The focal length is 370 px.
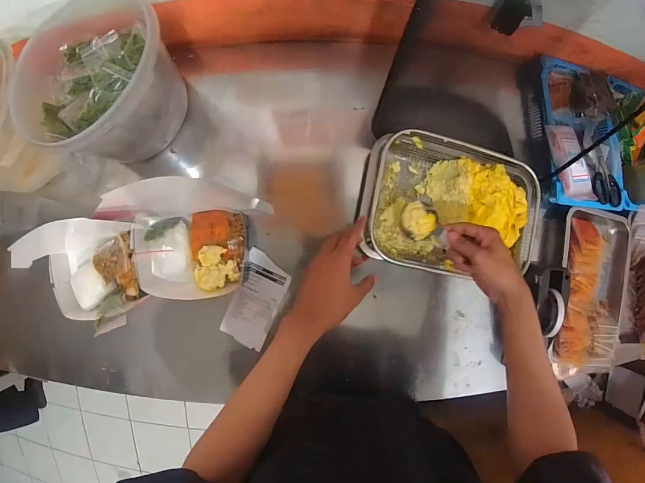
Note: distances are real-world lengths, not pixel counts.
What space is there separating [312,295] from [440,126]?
16.43 inches

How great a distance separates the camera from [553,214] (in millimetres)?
629

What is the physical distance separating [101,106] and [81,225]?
232mm

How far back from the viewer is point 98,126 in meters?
0.364

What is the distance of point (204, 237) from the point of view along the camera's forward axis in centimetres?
55.1

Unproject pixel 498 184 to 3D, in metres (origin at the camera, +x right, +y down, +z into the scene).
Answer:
(0.284, -0.093, 0.545)

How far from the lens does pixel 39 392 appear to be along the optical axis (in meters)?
1.277

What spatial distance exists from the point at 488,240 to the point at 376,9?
16.11 inches

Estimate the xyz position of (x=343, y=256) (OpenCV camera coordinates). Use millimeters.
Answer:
(27, 20, 470)

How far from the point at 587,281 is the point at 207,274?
2.219 ft

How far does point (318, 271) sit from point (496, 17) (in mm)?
478

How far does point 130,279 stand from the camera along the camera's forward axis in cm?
56.1

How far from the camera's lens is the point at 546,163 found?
0.638 metres

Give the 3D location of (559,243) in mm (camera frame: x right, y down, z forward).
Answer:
(465, 1, 617)

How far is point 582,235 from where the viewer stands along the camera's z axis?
0.569 metres

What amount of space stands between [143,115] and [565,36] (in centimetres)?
76.2

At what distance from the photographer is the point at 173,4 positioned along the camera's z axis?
459 mm

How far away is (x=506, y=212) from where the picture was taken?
0.560 m
